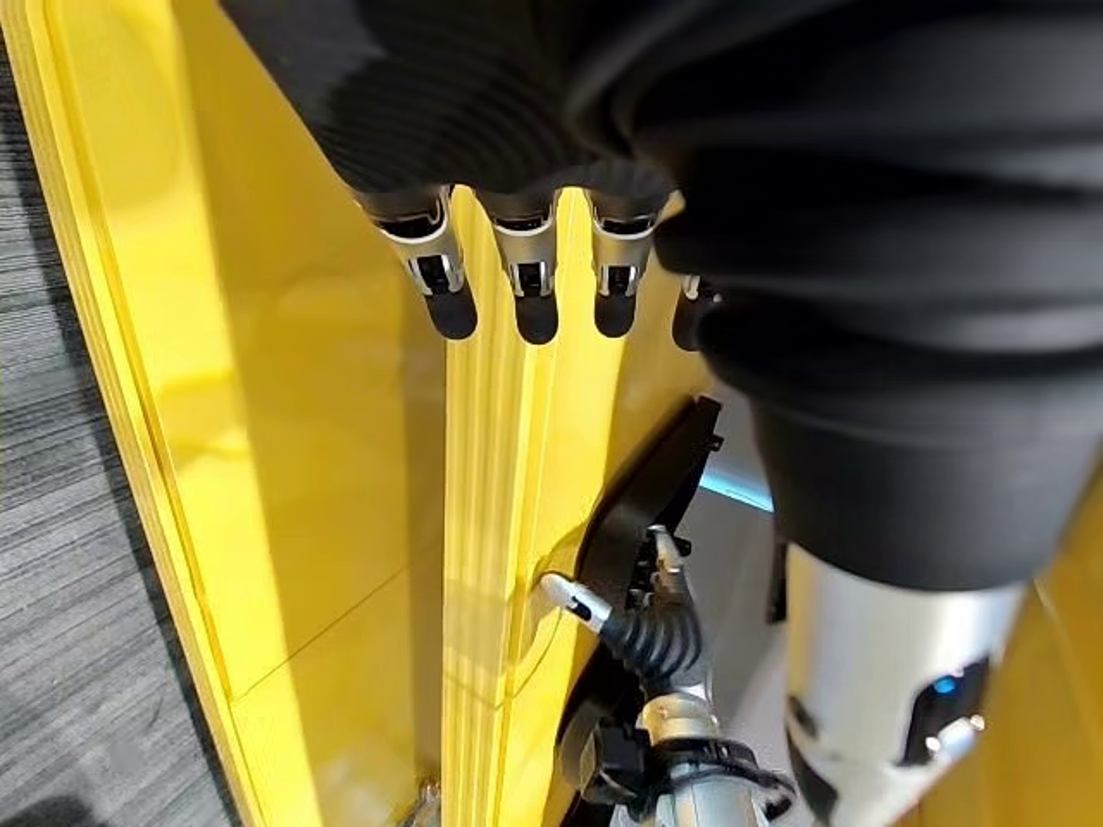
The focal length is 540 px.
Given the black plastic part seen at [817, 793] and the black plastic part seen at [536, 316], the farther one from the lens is the black plastic part seen at [536, 316].
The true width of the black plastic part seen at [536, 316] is 0.013 m.
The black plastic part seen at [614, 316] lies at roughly 0.166 m from the camera.
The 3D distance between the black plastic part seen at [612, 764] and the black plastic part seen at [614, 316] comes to 0.231 m.
